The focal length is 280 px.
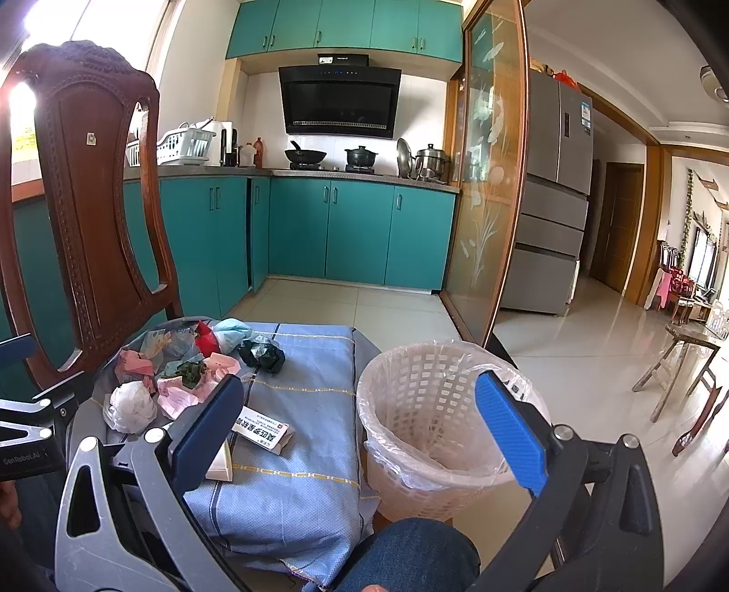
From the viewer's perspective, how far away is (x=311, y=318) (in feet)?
5.016

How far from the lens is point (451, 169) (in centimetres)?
197.1

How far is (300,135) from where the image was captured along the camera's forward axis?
2019 millimetres

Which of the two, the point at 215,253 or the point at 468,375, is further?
the point at 215,253

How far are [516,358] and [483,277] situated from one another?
48.6 centimetres

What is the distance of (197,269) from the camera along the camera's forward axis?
1028 mm

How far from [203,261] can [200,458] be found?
3.941 feet

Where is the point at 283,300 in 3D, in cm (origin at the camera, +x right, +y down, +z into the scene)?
(-47.9, 2.9, 169.2)

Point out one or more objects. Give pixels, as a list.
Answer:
- wooden stool (692, 336)
- pink mesh bin (429, 410)

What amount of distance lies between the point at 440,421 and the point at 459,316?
1.185 metres

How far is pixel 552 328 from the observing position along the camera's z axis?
1.674 m

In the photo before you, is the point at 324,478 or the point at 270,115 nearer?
the point at 324,478

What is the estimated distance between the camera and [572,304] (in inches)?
85.49

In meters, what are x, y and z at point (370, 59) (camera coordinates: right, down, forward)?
(0.073, -1.820, 1.588)

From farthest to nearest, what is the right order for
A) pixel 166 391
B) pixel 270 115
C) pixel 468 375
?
pixel 270 115
pixel 468 375
pixel 166 391

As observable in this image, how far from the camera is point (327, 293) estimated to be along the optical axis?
1.856 metres

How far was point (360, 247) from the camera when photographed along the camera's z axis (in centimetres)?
188.3

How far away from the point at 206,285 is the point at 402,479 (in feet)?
3.822
